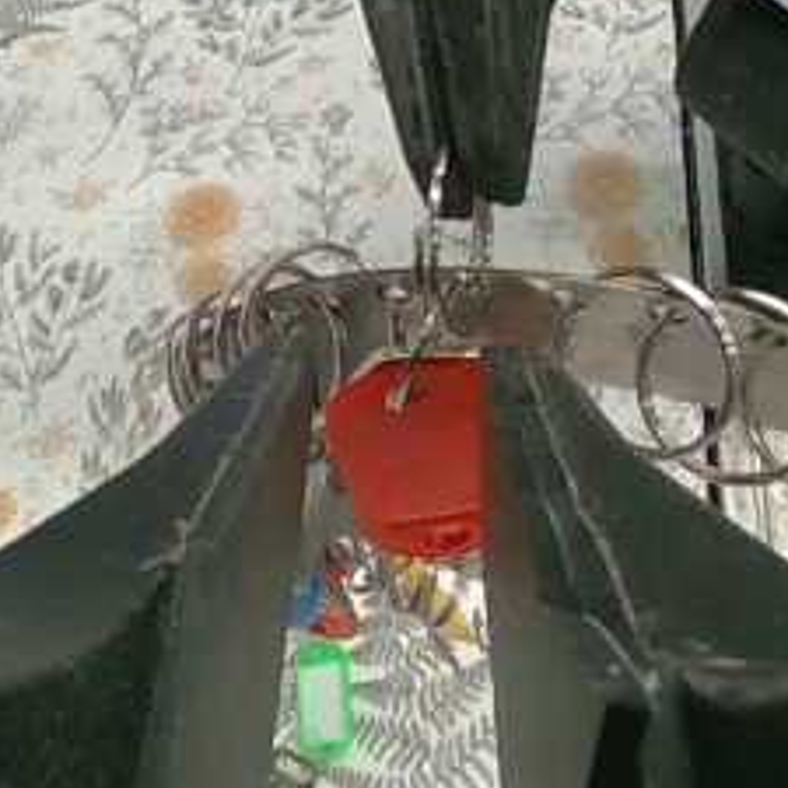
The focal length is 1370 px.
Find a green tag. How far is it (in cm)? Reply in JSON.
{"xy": [320, 670], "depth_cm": 55.0}
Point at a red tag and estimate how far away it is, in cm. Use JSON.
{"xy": [404, 460], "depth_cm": 16.7}
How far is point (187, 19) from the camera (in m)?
0.78
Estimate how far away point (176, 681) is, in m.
0.07
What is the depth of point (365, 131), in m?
0.71
